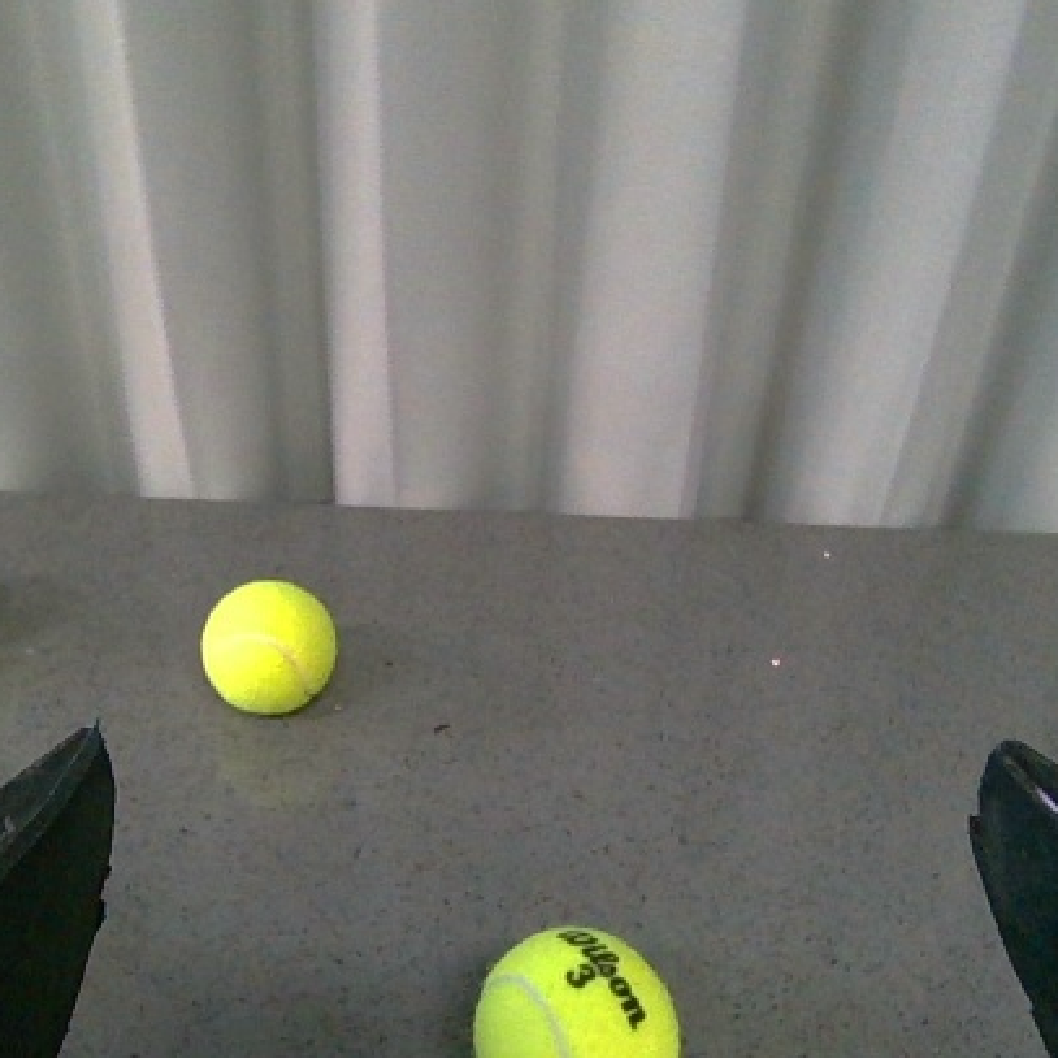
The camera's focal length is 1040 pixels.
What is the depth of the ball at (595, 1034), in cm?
33.5
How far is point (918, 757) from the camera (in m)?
0.513
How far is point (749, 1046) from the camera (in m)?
0.377
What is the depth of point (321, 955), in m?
0.409
